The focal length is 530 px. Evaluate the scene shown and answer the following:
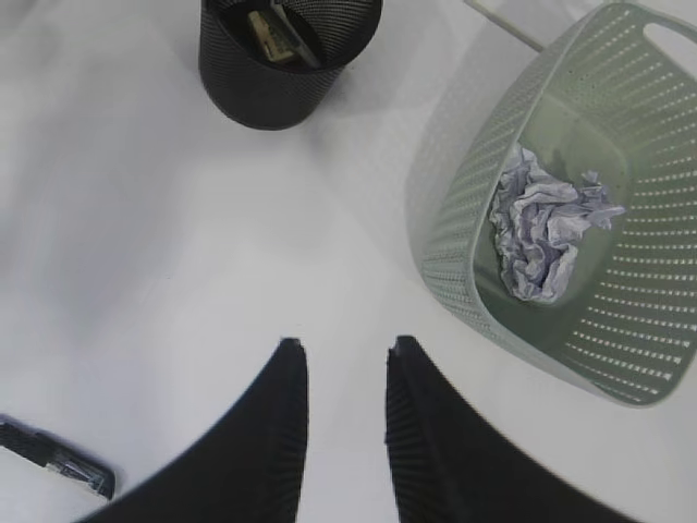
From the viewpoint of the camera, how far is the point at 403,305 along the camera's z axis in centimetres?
35.1

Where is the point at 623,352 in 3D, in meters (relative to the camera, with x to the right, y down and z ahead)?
(0.170, 0.070, 0.336)

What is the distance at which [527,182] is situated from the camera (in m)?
0.35

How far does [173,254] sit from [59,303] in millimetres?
65

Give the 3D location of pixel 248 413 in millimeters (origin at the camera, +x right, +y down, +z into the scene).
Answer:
(-16, 27, 85)

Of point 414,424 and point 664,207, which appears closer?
point 414,424

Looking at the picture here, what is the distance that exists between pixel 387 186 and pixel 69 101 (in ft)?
0.64

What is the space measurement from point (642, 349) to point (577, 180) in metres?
0.13

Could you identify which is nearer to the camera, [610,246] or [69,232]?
[69,232]

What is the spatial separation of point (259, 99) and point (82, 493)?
232 mm

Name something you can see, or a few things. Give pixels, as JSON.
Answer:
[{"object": "pale eraser-like block", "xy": [264, 34]}]

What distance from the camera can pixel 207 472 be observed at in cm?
6.9

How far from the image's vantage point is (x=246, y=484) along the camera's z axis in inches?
2.62

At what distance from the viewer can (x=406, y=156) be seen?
36.1 cm

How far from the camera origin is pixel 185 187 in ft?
1.05

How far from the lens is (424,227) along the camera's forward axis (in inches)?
14.20

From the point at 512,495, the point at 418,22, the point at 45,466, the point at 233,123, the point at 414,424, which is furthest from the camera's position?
the point at 418,22

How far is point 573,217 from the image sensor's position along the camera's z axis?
1.083ft
